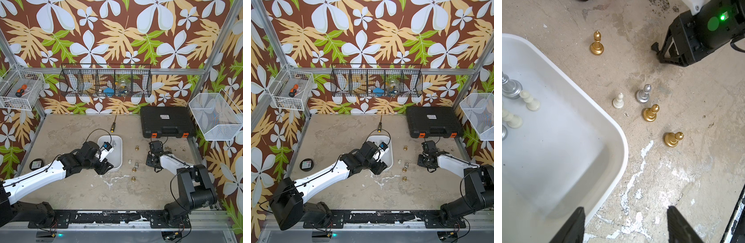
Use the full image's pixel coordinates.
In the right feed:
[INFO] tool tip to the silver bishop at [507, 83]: 24cm
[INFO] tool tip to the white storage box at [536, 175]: 18cm
